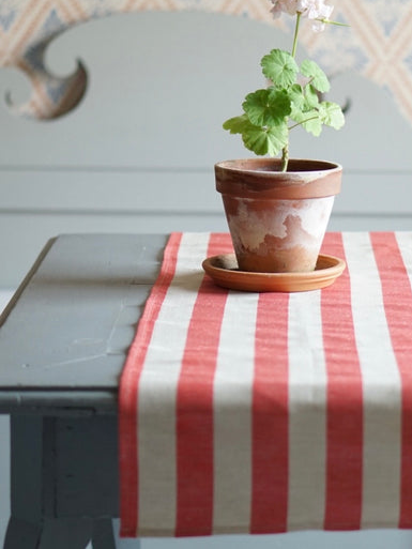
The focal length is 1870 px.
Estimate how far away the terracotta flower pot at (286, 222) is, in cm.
219.0
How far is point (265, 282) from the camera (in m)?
2.19
